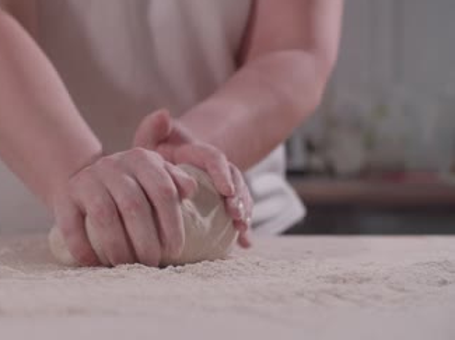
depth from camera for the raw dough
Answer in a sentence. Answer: Seen from the camera, the raw dough lies at a depth of 1.17 m.
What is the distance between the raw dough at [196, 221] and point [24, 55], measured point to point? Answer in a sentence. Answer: As the crow flies, the raw dough at [196, 221] to point [24, 55] is 0.27 m.
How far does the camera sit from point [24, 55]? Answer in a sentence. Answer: Point [24, 55] has a depth from the camera of 1.34 m.
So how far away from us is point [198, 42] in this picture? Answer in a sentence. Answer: Along the camera's viewing axis, point [198, 42] is 1.60 m out.
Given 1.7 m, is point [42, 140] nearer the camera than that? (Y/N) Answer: Y
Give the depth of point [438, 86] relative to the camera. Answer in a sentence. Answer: In camera coordinates, point [438, 86] has a depth of 3.58 m.
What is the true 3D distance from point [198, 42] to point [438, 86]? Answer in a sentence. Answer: Measured in 3D, the distance from point [198, 42] to point [438, 86] is 2.10 m.
